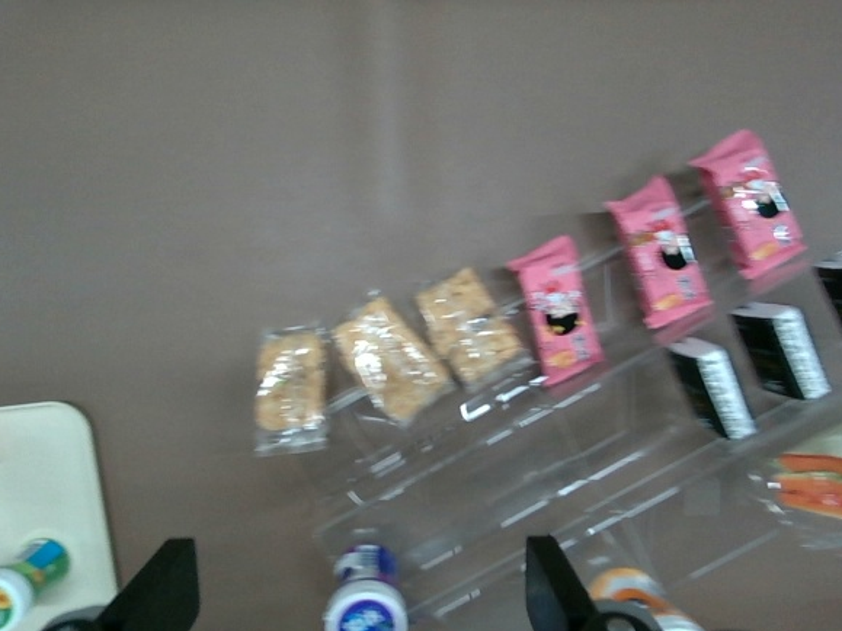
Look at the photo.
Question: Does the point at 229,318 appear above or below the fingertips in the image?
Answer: Above.

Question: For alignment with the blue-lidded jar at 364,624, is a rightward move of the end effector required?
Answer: No.

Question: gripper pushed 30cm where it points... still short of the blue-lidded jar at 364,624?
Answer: No.

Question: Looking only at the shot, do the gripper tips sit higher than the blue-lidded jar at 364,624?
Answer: Yes.

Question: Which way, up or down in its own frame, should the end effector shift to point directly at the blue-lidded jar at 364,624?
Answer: Down.

